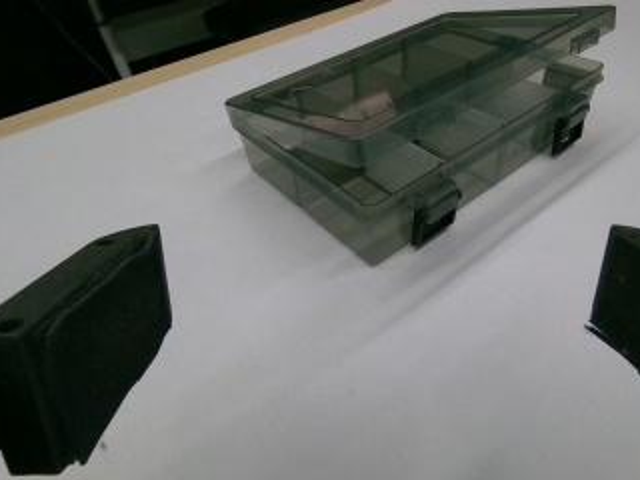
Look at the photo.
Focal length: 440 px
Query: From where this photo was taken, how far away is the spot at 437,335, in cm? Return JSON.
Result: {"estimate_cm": 18.5}
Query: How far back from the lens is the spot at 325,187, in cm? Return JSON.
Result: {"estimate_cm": 21.1}
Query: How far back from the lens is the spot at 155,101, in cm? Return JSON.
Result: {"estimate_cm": 39.1}
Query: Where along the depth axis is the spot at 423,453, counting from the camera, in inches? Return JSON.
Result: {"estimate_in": 6.0}
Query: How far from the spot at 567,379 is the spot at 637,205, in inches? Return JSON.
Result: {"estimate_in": 4.8}
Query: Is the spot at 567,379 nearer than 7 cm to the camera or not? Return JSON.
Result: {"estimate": false}
